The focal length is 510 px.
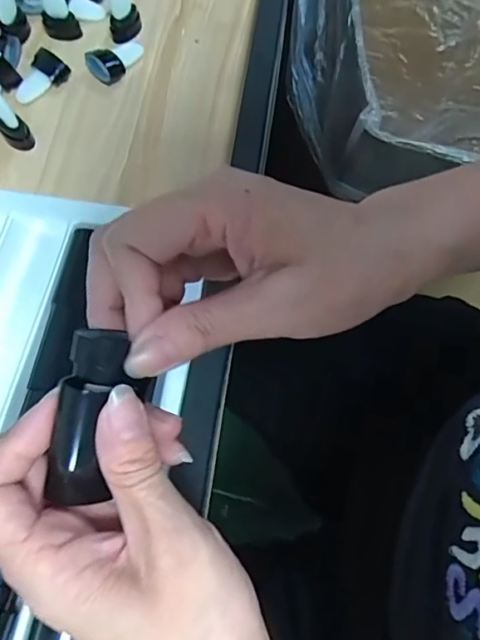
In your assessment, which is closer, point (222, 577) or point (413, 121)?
point (222, 577)

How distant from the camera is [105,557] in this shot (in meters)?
0.172

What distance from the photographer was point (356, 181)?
573 mm

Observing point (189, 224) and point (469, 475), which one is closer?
point (189, 224)

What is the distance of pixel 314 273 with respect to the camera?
0.600 feet

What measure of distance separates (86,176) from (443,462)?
1.080 ft

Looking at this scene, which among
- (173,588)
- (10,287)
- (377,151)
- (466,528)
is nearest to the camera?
(173,588)

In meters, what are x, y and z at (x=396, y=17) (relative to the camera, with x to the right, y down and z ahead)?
(0.231, -0.447, 0.747)

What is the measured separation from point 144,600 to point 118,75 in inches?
16.06

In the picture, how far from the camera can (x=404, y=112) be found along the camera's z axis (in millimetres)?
841

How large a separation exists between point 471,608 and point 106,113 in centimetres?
41.9

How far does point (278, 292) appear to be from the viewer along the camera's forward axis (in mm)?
182

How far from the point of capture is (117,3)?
43.3cm

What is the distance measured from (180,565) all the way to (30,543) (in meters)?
0.050

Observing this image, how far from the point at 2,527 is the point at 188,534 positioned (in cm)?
6.2

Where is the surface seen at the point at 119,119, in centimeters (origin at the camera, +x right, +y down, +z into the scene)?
(-10.0, -16.6, 41.7)

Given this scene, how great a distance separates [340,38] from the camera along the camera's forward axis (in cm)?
57.0

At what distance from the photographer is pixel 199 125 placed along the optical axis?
1.338ft

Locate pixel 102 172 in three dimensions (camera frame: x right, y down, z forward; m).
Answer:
(-0.109, -0.117, 0.400)

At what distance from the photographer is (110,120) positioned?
0.417 m

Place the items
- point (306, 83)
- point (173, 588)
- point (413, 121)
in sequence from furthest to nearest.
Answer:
point (413, 121) → point (306, 83) → point (173, 588)

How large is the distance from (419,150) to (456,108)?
43.6cm

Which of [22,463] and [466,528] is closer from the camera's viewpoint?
[22,463]
